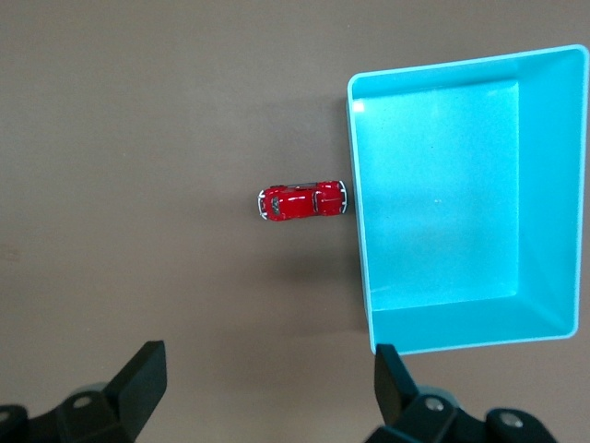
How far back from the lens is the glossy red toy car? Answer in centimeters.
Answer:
~45.1 centimetres
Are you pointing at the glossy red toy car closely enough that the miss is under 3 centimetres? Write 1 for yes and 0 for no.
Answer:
0
